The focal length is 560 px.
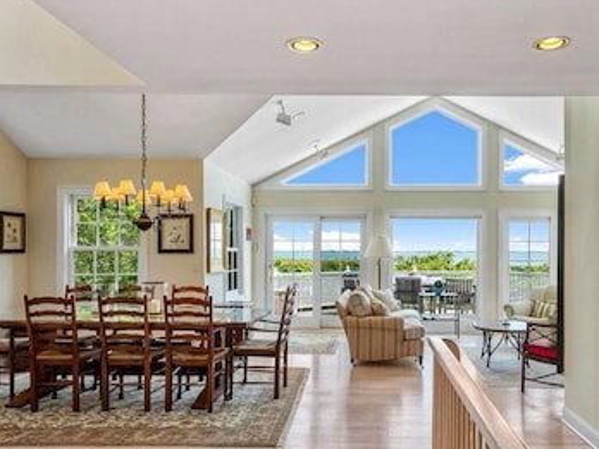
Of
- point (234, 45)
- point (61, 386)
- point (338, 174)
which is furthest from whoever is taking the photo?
point (338, 174)

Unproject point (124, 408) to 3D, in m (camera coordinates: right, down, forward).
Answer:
(-1.41, 1.51, 4.81)

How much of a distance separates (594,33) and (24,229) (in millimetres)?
6732

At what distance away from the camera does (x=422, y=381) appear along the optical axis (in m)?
5.64

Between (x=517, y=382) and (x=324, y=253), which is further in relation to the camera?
(x=324, y=253)

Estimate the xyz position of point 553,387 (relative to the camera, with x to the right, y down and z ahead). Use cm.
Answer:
(246, 158, 520)

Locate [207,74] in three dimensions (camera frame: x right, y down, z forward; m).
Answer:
(-0.49, -0.82, 3.12)

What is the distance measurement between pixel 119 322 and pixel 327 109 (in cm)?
351

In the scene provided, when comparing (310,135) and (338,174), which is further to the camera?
(338,174)

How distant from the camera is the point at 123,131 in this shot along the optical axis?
662 centimetres

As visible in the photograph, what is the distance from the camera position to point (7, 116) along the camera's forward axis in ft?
21.2

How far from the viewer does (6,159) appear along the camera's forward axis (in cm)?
682

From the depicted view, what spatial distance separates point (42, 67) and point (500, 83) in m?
2.63

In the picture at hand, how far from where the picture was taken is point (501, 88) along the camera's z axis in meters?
3.21

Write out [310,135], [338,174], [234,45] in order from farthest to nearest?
[338,174], [310,135], [234,45]

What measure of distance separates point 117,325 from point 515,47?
12.3ft

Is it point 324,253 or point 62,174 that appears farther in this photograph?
point 324,253

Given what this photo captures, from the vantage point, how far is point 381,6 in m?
2.10

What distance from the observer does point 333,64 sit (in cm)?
286

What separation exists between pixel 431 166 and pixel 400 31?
7021 millimetres

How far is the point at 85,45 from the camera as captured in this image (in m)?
3.35

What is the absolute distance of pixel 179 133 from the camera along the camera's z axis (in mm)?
6508

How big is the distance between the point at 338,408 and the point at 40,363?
8.08 ft
